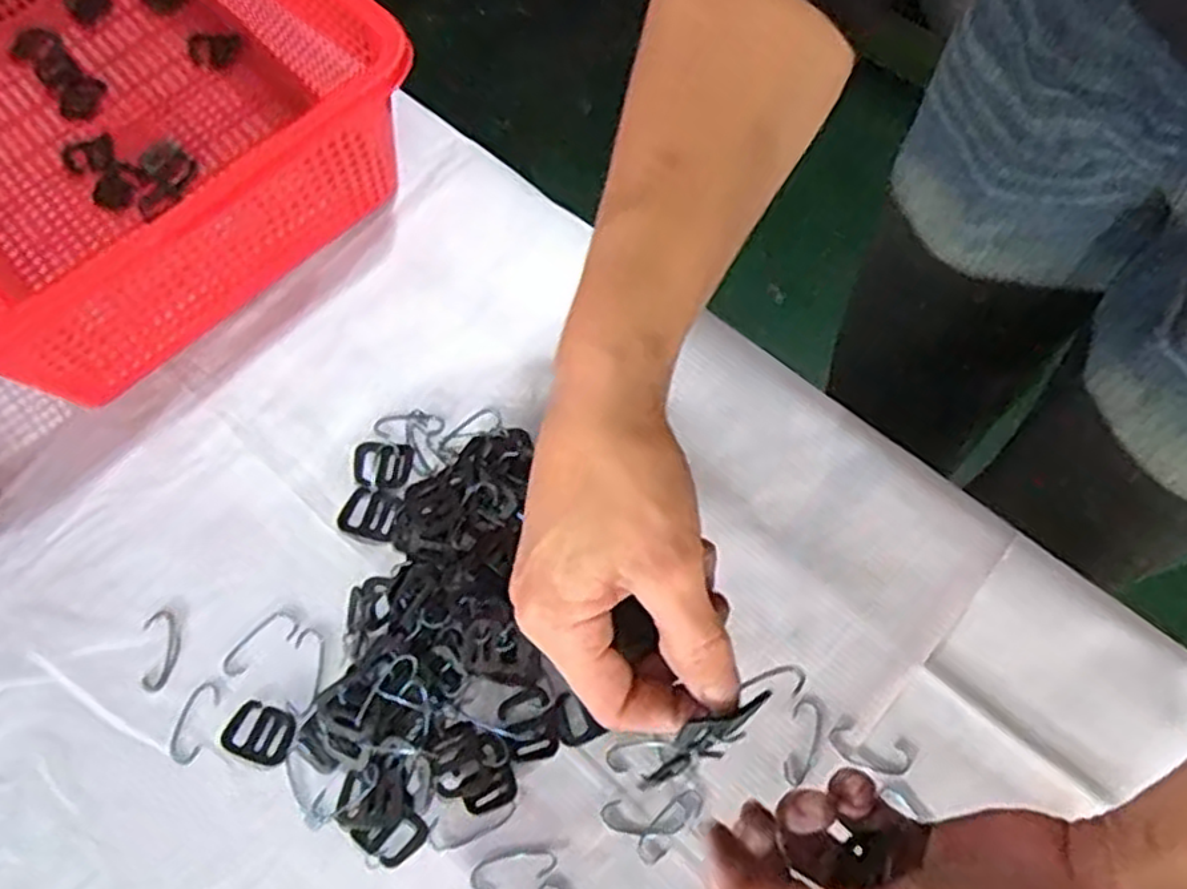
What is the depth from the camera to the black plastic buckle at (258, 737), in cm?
41.5
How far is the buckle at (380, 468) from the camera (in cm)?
46.8
